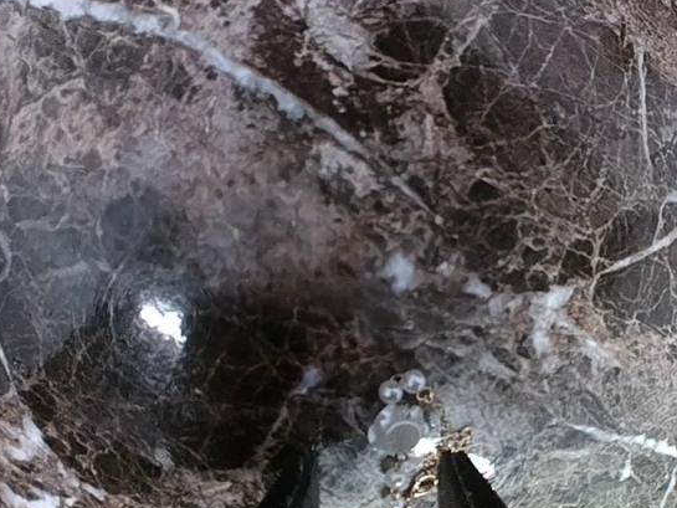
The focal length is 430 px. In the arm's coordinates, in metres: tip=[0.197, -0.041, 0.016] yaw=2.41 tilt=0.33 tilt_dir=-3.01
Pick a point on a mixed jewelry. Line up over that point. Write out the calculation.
Mixed jewelry: at (403, 429)
Spot straight below the gripper: (372, 451)
Gap right in the image ≈ 0.008 m
Gap up in the image ≈ 0.006 m
Image right, in the arm's axes = (cos(yaw), sin(yaw)) = (cos(2.41), sin(2.41)) = (-0.744, 0.668)
Image up, in the arm's axes = (-sin(yaw), cos(yaw)) = (-0.668, -0.744)
Move = gap right * image right + gap up * image up = 0.008 * (-0.744, 0.668) + 0.006 * (-0.668, -0.744) = (-0.010, 0.001) m
Target = tip + move = (0.197, -0.041) + (-0.010, 0.001) = (0.187, -0.040) m
Length of the move = sqrt((-0.010)^2 + 0.001^2) = 0.010 m
Lined up before the move (within 0.02 m)? 0.010 < 0.02, so yes
